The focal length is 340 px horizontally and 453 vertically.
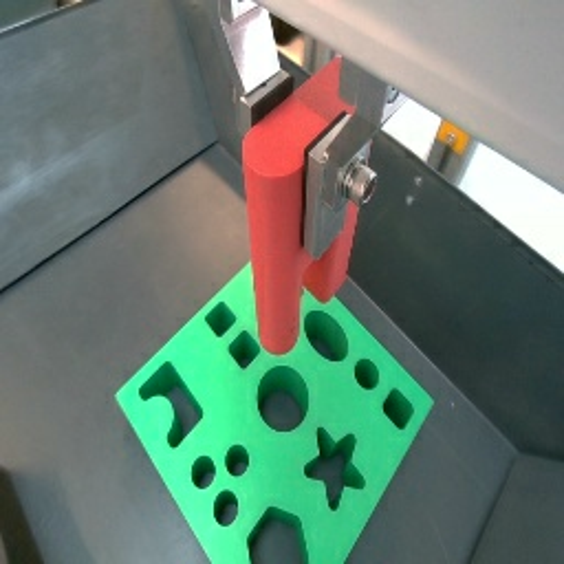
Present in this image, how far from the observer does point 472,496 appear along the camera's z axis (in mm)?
361

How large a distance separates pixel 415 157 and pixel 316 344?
198 millimetres

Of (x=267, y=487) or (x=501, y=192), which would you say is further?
(x=501, y=192)

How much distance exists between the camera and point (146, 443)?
1.050ft

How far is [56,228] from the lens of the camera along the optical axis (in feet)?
1.52

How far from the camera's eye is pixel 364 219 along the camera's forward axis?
43.4 centimetres

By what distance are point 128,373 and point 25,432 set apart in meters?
0.11

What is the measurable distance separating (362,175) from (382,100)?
17 millimetres

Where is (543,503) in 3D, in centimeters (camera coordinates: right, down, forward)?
(25.7, 16.0, 32.8)

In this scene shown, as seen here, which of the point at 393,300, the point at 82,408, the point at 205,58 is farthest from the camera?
the point at 205,58

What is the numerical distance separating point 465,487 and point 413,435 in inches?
3.56

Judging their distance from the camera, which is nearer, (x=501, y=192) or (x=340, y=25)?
(x=340, y=25)

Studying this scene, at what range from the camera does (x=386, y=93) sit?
9.9cm

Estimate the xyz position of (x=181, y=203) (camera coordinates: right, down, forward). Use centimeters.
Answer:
(-14.4, -9.0, 52.6)

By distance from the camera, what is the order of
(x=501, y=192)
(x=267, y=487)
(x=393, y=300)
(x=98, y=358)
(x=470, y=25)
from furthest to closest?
1. (x=501, y=192)
2. (x=393, y=300)
3. (x=98, y=358)
4. (x=267, y=487)
5. (x=470, y=25)

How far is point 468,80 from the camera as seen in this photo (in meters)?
0.07

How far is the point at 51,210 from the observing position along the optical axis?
0.45m

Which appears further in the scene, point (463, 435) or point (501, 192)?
point (501, 192)

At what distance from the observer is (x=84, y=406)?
0.38 meters

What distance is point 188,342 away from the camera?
1.207 ft

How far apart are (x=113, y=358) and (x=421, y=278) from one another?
1.223 feet

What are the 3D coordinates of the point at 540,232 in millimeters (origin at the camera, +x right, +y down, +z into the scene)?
(414, -58, 532)

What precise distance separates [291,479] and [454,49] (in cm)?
30.2
